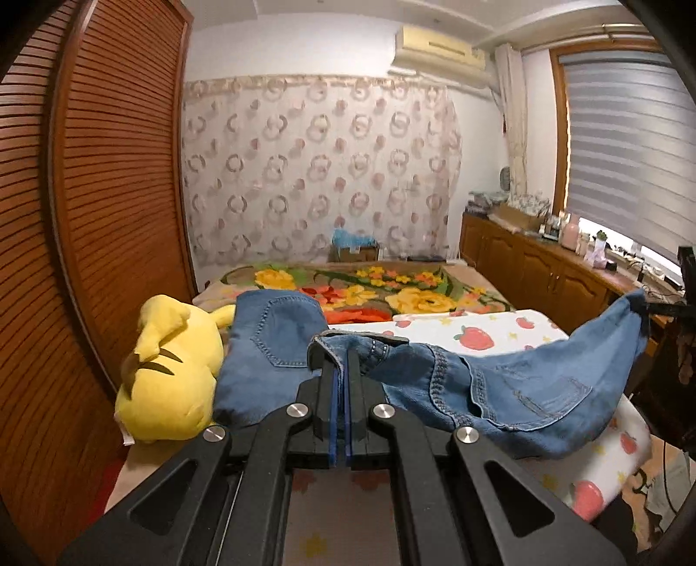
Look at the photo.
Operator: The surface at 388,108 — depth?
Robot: About 170 centimeters.
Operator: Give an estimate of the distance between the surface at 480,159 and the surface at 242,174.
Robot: About 197 centimeters.
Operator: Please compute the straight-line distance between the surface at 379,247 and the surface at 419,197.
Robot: About 53 centimeters.
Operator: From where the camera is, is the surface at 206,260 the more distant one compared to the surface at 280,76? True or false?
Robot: True.
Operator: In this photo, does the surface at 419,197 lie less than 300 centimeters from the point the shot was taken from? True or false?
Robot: True.
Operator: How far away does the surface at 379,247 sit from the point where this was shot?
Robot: About 214 centimeters.
